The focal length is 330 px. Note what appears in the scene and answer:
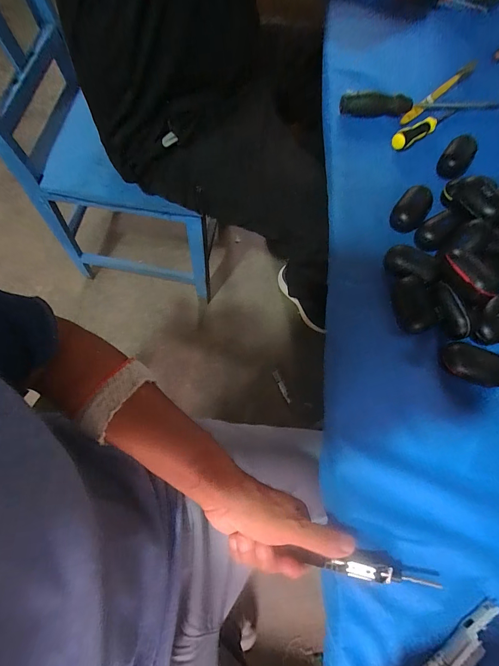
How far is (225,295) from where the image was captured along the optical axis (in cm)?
112.4

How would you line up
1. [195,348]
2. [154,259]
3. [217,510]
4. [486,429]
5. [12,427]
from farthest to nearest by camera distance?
[154,259], [195,348], [486,429], [217,510], [12,427]

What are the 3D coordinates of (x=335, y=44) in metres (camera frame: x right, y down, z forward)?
(0.158, -0.526, 0.608)

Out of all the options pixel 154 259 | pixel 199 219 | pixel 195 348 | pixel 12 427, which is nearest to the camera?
pixel 12 427

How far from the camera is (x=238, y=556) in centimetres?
30.4

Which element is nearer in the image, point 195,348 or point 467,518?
point 467,518

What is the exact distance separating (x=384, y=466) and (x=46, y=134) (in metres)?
1.068

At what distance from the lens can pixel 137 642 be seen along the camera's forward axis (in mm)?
297

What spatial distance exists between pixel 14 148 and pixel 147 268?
42.0 cm

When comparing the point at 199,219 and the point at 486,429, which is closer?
the point at 486,429

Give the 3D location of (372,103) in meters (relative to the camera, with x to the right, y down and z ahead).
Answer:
(0.188, -0.351, 0.509)

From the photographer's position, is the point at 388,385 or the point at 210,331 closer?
the point at 388,385

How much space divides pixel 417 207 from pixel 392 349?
19.0 cm

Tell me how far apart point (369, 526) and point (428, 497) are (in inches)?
2.56

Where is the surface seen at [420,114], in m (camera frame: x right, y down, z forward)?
(0.262, -0.334, 0.510)

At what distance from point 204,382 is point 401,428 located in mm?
727

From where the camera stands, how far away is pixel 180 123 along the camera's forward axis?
0.655 metres

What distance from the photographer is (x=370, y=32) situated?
2.081ft

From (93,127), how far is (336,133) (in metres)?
0.462

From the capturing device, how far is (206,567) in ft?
1.245

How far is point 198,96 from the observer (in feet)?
1.833

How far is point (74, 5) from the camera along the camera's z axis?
0.483m

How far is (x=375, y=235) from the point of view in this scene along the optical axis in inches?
17.01
